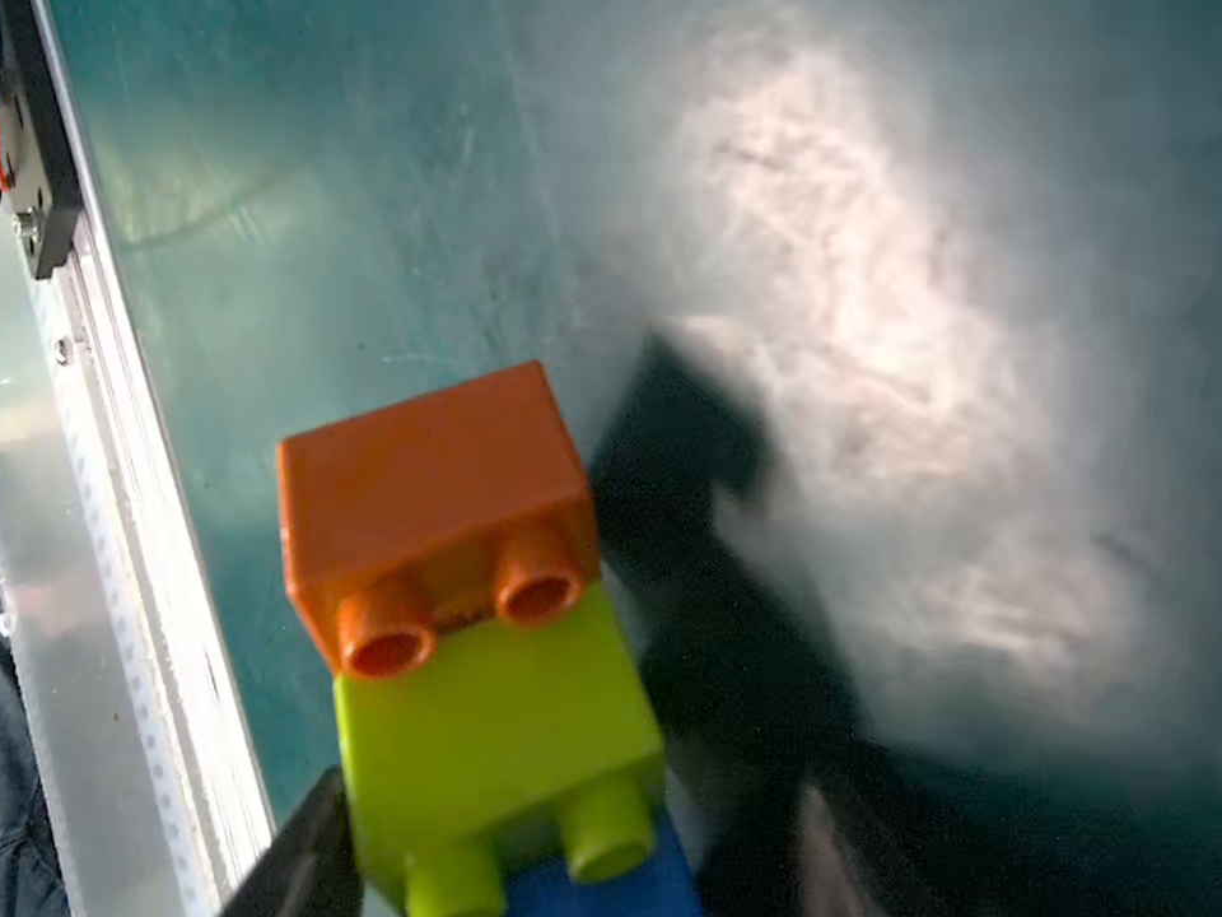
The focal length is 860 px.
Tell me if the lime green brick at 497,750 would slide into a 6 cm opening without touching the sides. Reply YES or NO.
YES.

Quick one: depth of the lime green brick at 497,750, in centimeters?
That's 8.3 cm.

